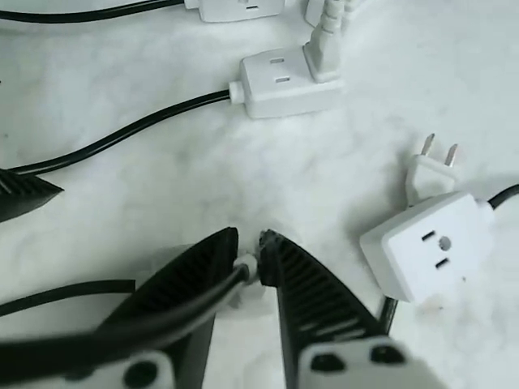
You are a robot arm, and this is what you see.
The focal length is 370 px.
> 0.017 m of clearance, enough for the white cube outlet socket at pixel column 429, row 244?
no
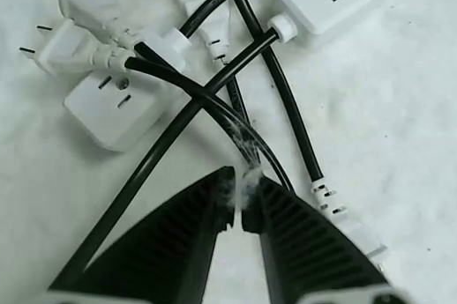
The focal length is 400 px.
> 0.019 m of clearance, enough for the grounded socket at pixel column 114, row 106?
no
